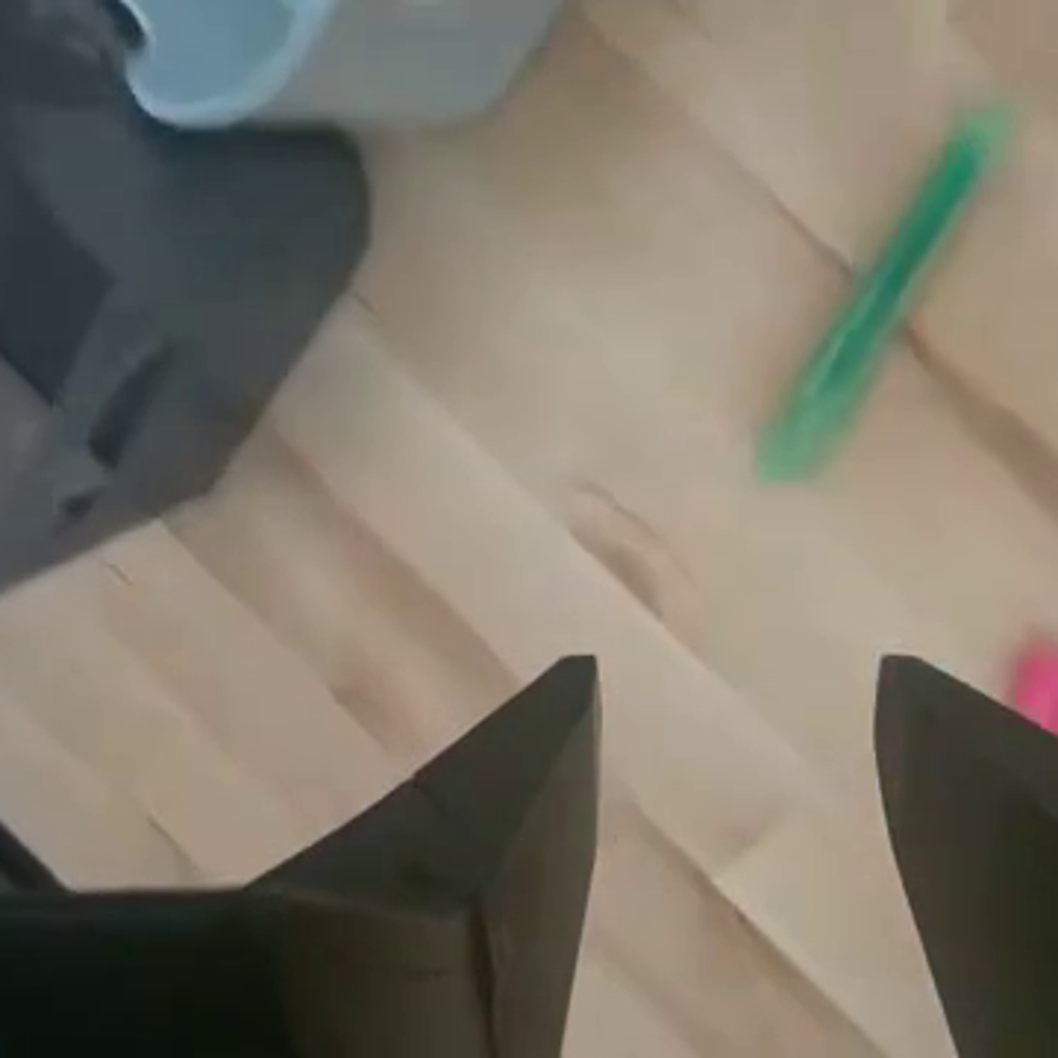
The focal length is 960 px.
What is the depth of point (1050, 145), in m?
0.189
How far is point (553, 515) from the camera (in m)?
0.242
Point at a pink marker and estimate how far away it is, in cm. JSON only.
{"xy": [1044, 686], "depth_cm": 21.5}
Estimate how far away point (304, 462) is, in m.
0.259
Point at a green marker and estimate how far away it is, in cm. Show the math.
Location: (883, 295)
Endpoints: (778, 479), (995, 106)
Apparent size = √((995 - 778)² + (479 - 106)²) = 432 px
Physical size ≈ 8.9 cm
Depth = focal length × physical size / apparent size = 960 × 8.9 / 432 = 19.8 cm
